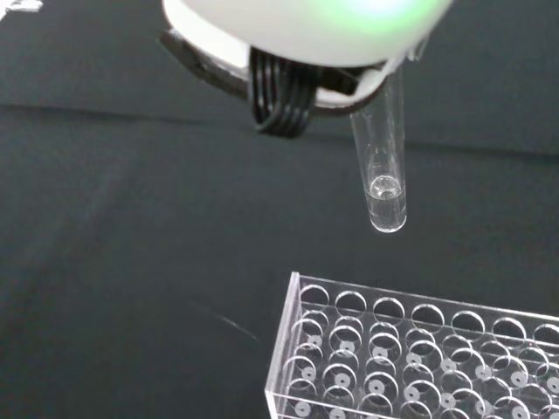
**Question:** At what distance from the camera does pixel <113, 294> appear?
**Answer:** 43.3 cm

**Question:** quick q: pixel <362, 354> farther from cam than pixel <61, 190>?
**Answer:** no

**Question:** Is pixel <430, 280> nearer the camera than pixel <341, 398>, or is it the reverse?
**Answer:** pixel <341, 398>

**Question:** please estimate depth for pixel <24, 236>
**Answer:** 47.5 cm

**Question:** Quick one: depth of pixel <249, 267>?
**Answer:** 44.1 cm

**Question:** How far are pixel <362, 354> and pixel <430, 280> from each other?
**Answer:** 8.5 cm

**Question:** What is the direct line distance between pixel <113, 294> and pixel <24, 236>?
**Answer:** 11.0 cm

